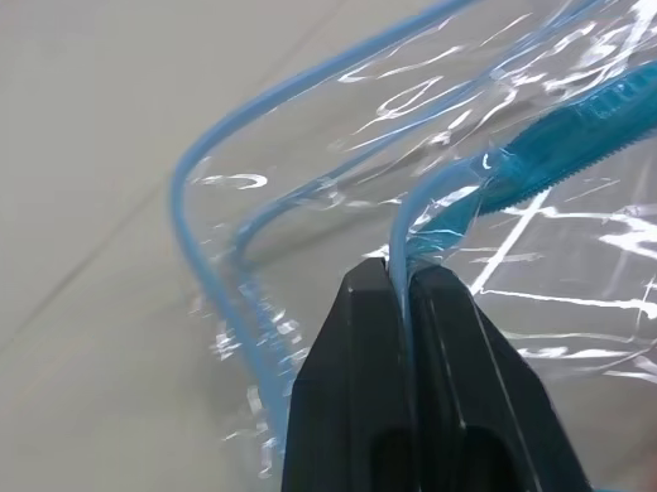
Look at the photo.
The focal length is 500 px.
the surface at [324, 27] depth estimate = 286 mm.
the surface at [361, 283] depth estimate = 77 mm.
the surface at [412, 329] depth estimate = 74 mm.
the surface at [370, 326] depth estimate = 69 mm.
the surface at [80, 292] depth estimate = 204 mm.
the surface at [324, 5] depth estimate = 306 mm.
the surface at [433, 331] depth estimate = 69 mm.
